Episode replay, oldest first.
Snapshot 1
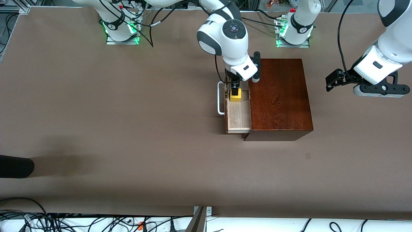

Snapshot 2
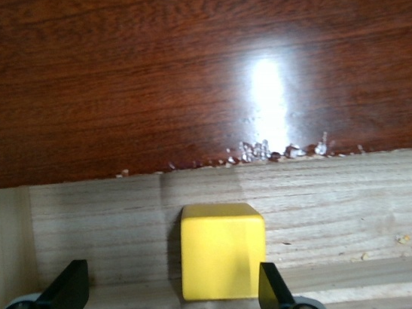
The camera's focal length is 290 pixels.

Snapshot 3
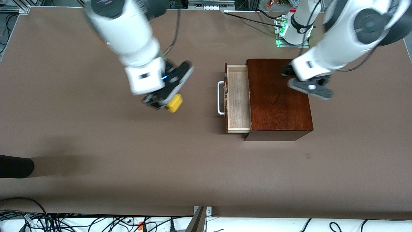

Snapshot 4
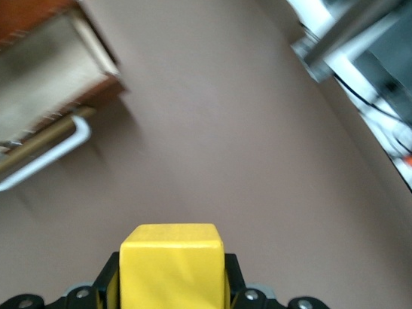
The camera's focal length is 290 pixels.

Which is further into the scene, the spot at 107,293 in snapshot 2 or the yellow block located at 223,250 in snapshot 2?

The spot at 107,293 in snapshot 2 is more distant.

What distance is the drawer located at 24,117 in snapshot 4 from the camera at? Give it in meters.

The depth is 0.431 meters.

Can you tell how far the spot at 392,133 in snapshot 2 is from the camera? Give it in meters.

About 0.132 meters from the camera.

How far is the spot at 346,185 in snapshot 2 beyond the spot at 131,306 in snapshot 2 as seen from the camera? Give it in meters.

I'd say 0.037 meters.

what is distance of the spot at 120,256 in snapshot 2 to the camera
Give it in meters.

0.210 meters.

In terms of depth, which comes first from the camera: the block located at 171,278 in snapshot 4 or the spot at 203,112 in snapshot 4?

The block located at 171,278 in snapshot 4, it seems.

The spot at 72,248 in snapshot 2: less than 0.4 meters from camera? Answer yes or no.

Yes.

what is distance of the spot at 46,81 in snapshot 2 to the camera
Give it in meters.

I'd estimate 0.127 meters.

